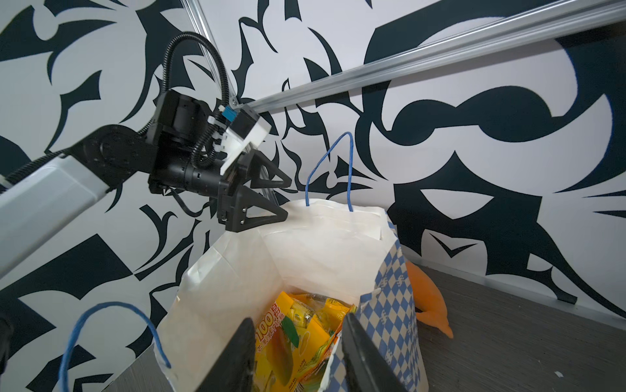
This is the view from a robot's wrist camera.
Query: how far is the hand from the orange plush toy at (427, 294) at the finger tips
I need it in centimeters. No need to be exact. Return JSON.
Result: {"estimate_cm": 39}
